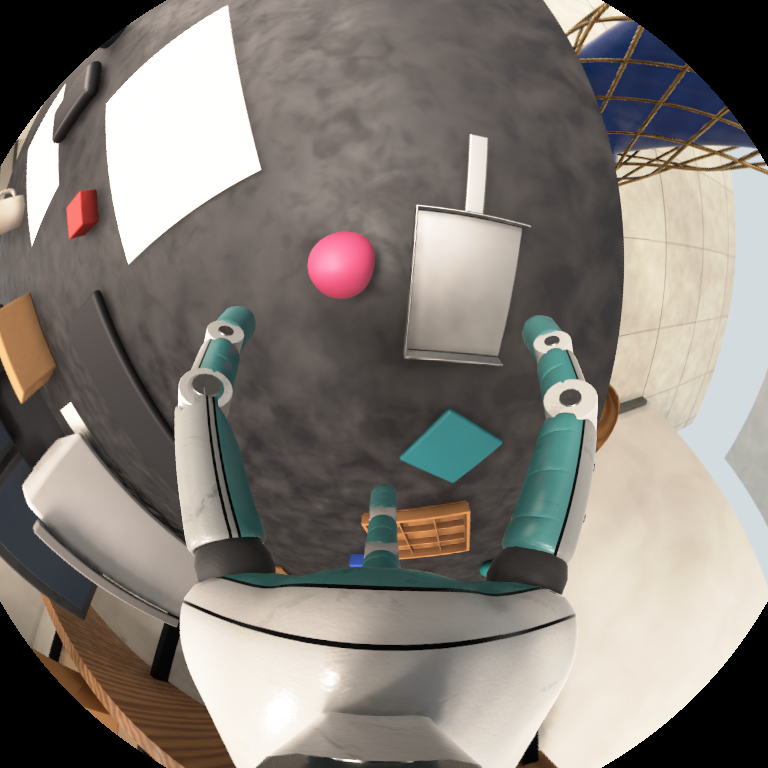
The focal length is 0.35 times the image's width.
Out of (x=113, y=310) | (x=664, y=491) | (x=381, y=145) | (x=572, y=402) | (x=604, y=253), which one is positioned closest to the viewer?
(x=572, y=402)

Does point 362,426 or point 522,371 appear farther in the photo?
point 362,426

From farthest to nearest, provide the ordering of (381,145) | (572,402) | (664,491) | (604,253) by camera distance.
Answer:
(664,491)
(604,253)
(381,145)
(572,402)

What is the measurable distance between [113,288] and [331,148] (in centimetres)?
31.4

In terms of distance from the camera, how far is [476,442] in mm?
284

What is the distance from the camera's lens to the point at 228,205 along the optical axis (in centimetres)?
16.6

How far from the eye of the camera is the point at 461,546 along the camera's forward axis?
0.428 meters

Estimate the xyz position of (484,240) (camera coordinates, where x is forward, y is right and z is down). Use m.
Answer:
(0.179, 0.079, -0.113)

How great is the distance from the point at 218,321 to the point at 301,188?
147mm

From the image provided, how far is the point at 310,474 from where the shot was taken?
0.338 meters

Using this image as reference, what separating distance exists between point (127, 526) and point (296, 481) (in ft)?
1.943

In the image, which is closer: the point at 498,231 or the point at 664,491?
the point at 498,231

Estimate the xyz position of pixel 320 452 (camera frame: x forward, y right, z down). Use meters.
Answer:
(0.313, -0.078, 0.084)

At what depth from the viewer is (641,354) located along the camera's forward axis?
1.001 metres

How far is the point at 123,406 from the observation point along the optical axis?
0.907ft

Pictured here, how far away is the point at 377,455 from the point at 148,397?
33.7 centimetres

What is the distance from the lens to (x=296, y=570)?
1.969 feet

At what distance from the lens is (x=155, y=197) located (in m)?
0.147

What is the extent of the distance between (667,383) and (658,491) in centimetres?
92.8

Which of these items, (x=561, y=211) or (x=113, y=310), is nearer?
(x=561, y=211)

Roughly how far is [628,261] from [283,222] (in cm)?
142.0

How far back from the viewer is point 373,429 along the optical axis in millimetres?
289

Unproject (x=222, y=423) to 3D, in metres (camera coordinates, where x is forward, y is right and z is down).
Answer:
(0.062, -0.043, 0.011)
